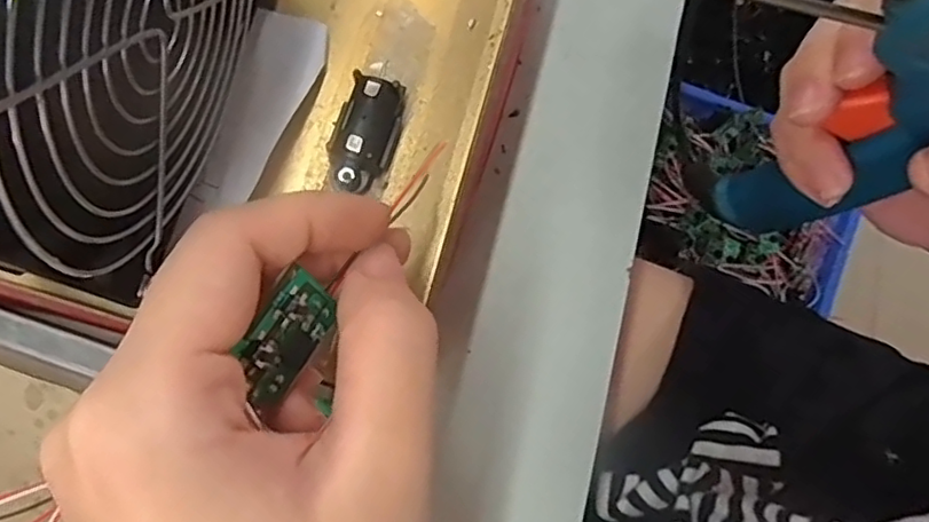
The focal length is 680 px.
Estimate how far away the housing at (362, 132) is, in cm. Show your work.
Opposite edges: (383, 77), (348, 193)
Physical size ≈ 3.5 cm
Size in pixels = √((383 - 348)² + (193 - 77)²) = 121 px
Distance from the camera = focal length · physical size / size in pixels = 680 · 3.5 / 121 = 19.7 cm
